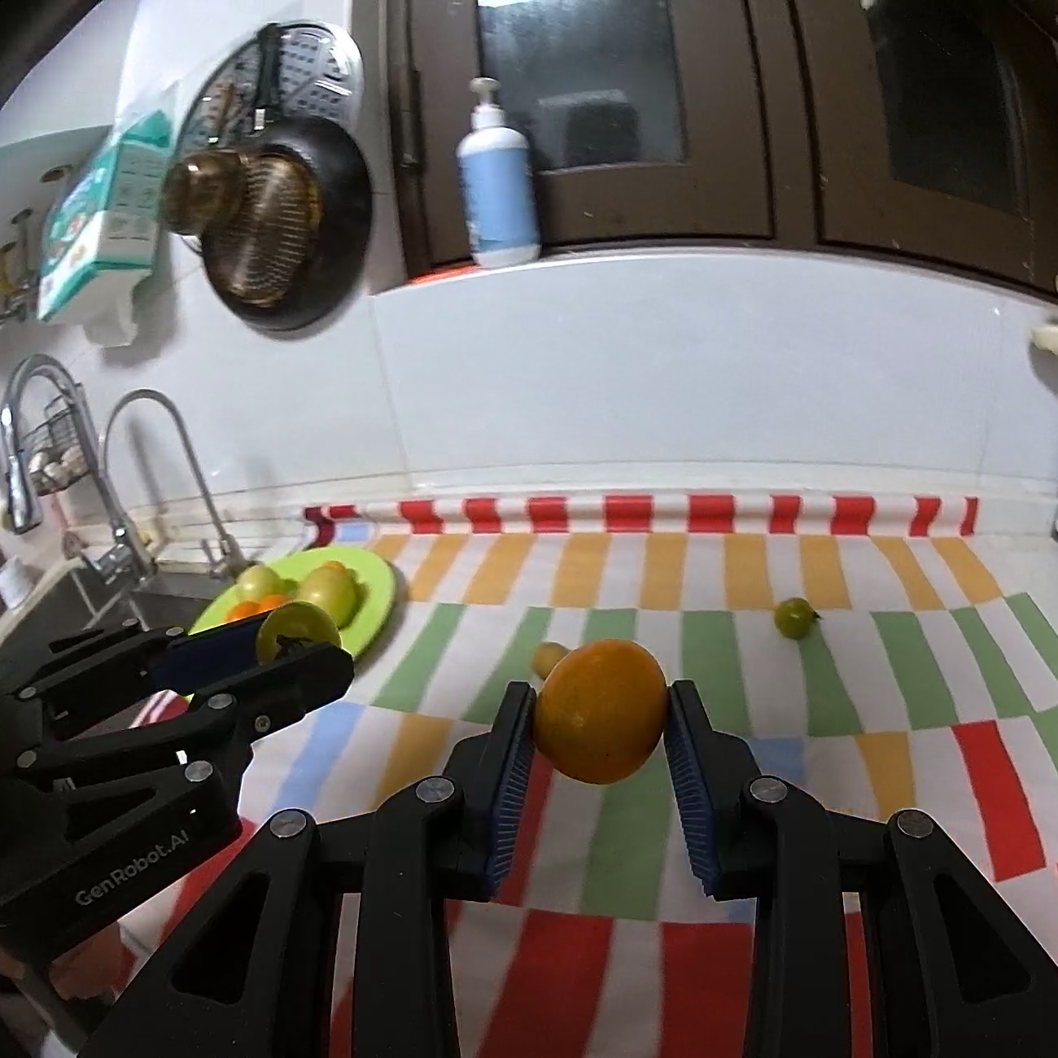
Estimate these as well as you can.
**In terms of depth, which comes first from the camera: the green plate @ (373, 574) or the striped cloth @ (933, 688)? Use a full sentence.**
Depth-wise, of the green plate @ (373, 574) and the striped cloth @ (933, 688), the nearer is the striped cloth.

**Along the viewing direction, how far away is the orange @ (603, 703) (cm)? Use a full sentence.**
The orange @ (603, 703) has a depth from the camera of 10.3 cm.

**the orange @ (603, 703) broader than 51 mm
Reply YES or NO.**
NO

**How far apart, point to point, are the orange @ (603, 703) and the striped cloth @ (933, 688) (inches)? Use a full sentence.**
From the orange @ (603, 703) to the striped cloth @ (933, 688) it is 11.2 in.

